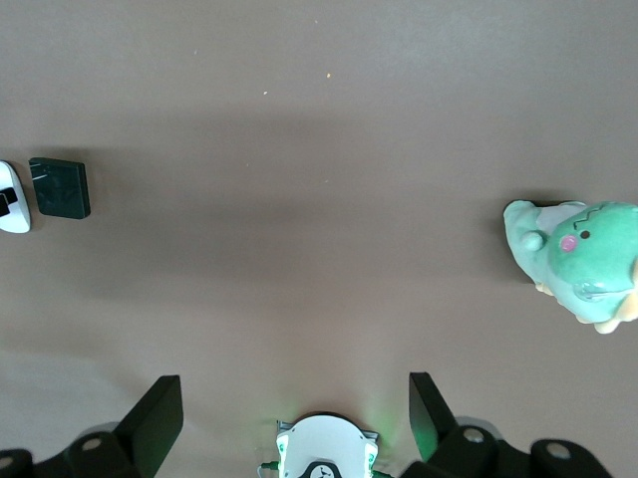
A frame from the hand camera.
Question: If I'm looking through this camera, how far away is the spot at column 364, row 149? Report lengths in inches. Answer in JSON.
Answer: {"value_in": 19.8}

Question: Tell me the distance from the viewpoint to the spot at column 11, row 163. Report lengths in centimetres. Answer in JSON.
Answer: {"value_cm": 56.4}

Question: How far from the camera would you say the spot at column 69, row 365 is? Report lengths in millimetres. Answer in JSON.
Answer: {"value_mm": 720}

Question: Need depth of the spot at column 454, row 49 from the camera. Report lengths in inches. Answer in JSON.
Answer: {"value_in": 17.6}

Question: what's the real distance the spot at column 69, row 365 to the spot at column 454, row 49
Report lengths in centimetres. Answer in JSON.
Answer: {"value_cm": 82.7}

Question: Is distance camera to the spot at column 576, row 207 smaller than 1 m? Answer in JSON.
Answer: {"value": true}

